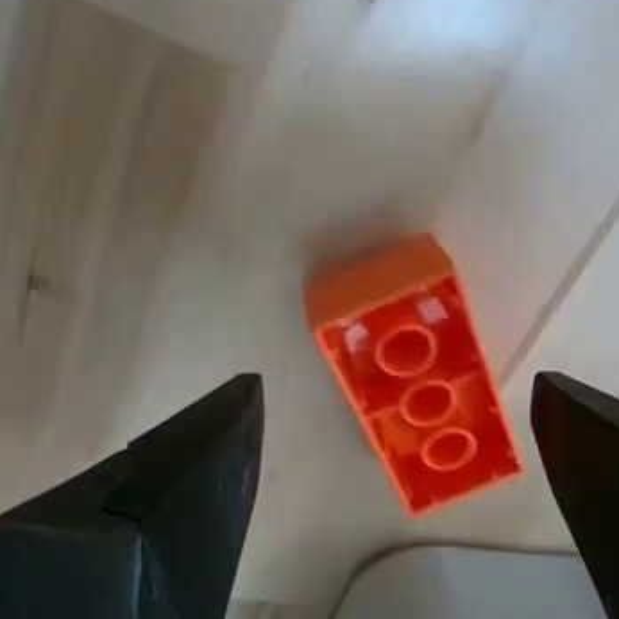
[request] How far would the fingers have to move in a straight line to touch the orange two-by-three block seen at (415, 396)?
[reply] 0.015 meters
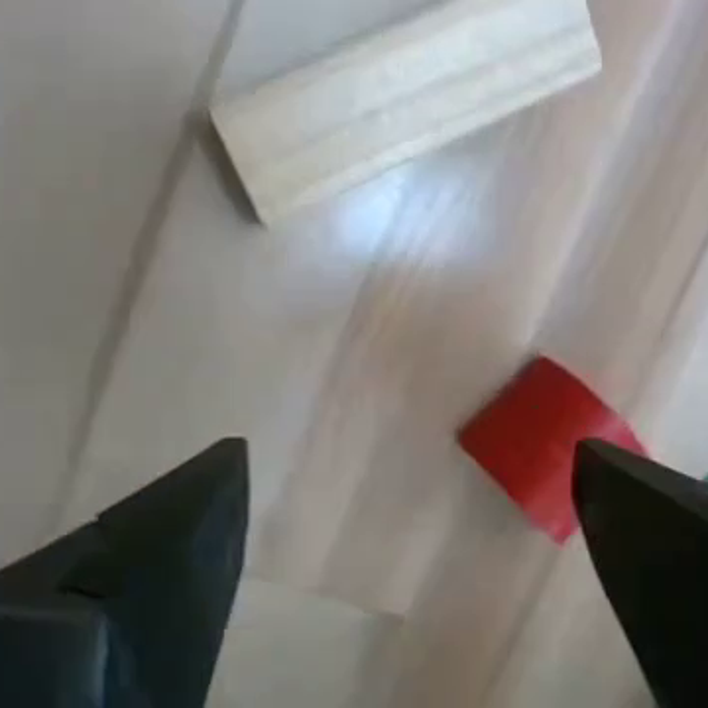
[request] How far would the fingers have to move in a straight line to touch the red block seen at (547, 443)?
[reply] 0.047 meters
